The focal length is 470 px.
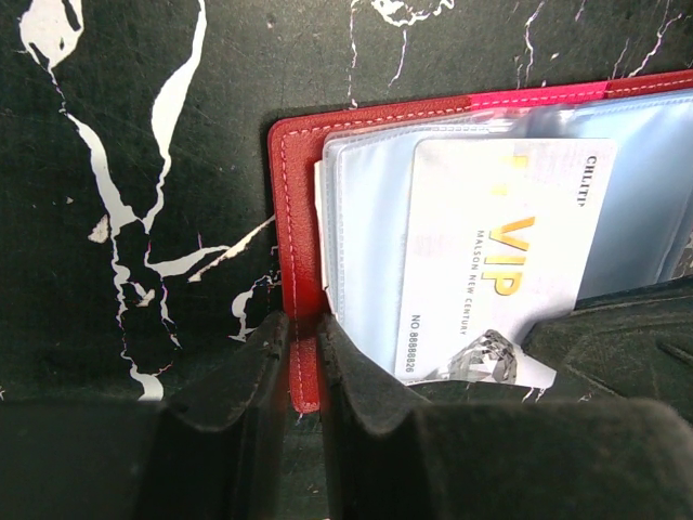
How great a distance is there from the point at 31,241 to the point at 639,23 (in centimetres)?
17.8

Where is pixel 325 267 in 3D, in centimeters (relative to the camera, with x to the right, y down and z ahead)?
(-0.6, 0.2, 13.8)

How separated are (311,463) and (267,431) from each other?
11.0 cm

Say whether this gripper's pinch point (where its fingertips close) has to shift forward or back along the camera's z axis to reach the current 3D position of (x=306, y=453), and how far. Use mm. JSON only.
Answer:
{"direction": "forward", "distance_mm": 35}

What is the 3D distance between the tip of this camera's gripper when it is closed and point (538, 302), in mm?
78

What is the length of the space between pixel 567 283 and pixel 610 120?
5.0 cm

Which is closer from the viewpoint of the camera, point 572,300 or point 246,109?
point 246,109

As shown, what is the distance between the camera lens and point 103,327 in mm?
127

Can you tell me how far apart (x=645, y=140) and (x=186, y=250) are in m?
0.14

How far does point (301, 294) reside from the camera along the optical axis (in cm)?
14.2

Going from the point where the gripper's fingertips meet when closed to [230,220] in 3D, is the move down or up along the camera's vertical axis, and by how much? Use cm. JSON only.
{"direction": "up", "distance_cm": 3.0}

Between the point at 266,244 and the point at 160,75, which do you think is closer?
the point at 160,75

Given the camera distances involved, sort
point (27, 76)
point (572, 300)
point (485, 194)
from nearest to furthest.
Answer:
1. point (27, 76)
2. point (485, 194)
3. point (572, 300)

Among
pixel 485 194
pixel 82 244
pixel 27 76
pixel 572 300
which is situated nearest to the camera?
pixel 27 76

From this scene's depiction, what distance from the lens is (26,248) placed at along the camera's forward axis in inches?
4.33

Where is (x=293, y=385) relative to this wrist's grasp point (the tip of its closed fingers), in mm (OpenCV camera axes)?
(-3, 24, 11)

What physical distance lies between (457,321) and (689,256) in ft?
0.39

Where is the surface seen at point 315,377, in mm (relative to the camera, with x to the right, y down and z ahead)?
(-11, 41, 161)

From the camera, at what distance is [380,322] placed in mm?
149

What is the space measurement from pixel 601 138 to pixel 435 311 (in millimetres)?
71

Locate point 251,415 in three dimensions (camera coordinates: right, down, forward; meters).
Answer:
(-0.014, 0.023, 0.069)

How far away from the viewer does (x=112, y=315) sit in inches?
4.98

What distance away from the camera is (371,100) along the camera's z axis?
12.4cm

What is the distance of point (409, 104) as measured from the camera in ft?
0.41

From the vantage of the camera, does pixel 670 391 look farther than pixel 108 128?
Yes

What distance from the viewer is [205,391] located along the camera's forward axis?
0.08m

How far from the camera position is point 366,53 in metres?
0.12
